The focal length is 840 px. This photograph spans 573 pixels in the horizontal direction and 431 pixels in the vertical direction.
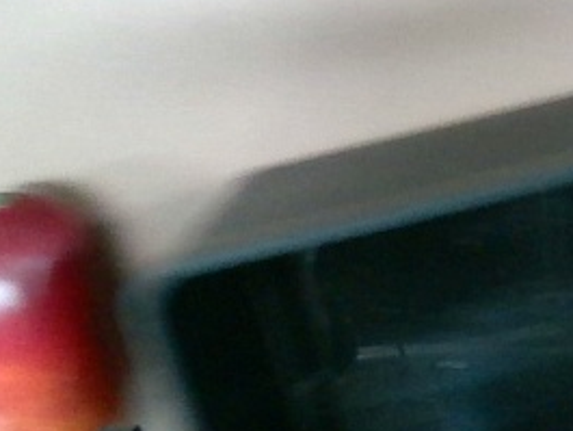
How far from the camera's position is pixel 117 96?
326 millimetres

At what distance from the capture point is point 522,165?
0.758 feet

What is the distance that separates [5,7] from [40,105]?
0.121 feet

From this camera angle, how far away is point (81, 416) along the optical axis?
324mm

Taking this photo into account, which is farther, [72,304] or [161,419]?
[161,419]

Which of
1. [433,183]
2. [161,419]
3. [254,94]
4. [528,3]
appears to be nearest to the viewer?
[433,183]

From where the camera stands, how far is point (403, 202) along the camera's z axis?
226 millimetres

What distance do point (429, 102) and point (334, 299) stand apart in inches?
3.52

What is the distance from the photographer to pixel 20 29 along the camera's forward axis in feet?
1.05

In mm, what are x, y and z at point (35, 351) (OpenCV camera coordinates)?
(-81, 44, 306)

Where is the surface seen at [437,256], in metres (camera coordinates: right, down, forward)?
(0.061, 0.017, 0.338)

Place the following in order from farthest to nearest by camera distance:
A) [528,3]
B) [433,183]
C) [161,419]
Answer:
[161,419]
[528,3]
[433,183]

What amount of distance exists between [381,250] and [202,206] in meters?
0.07

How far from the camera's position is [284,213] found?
250 millimetres

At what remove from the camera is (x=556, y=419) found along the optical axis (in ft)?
1.18

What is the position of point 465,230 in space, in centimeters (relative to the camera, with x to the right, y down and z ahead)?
(7.2, 0.6, 33.3)

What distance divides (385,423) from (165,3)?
19.5cm

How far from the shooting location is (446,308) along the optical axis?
0.35 meters

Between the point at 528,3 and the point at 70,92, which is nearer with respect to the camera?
the point at 528,3

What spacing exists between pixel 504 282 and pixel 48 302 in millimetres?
170

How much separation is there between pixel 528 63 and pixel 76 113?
6.74 inches

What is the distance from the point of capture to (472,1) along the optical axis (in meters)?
0.30
